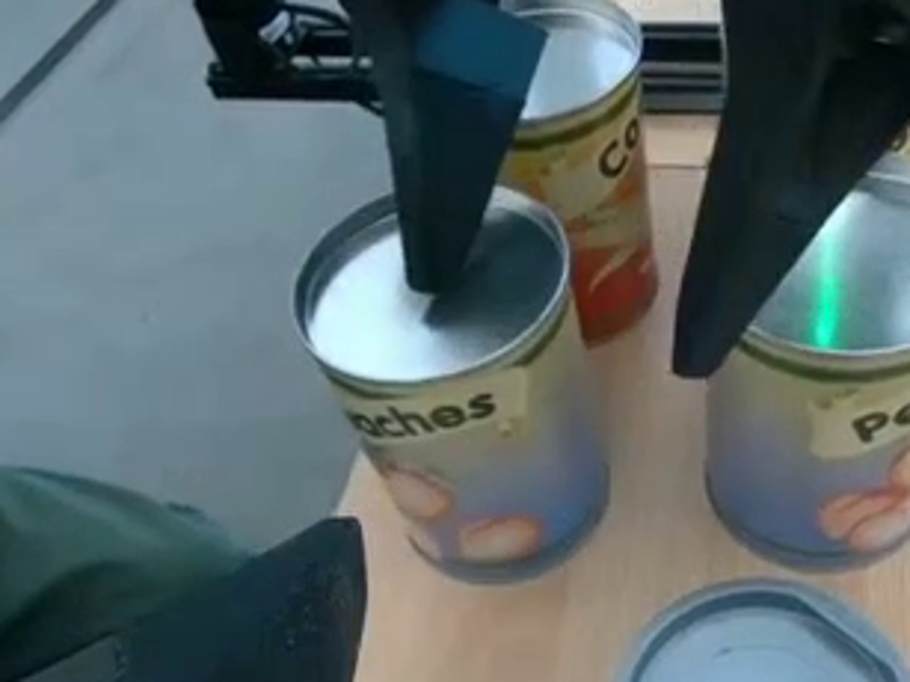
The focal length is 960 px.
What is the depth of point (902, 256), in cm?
21.7
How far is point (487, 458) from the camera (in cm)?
24.7
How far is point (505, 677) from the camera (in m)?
0.265
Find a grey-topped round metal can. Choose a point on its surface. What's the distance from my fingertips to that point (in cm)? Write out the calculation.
Where the fingertips would meet: pixel (674, 549), depth ≈ 10.9 cm
Grey-topped round metal can: pixel (457, 378), depth ≈ 22.3 cm
Ahead = object depth - fingertip depth = 22.3 - 10.9 = 11.4 cm
Right of the fingertips ≈ -4.0 cm
Down from the fingertips ≈ -2.1 cm
Total distance = √(ahead² + right² + down²) = √(11.4² + (-4.0)² + (-2.1)²) = 12.3 cm
